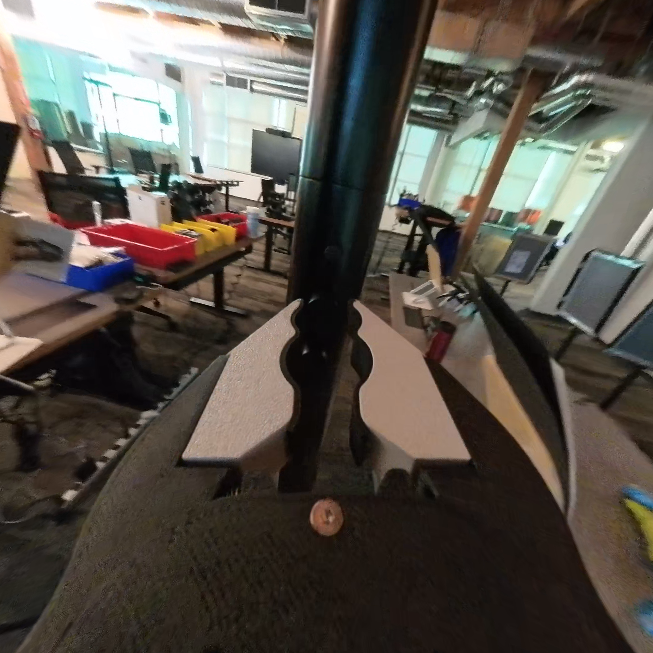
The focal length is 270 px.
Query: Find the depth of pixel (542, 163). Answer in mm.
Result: The depth is 4692 mm.
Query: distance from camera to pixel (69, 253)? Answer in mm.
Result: Somewhere near 834 mm.
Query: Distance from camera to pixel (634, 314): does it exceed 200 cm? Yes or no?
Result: yes
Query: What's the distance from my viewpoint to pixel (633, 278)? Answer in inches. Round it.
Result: 40 in from the camera.
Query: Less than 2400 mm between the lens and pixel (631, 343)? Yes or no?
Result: yes
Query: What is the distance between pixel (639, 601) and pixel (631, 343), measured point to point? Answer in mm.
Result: ~863 mm
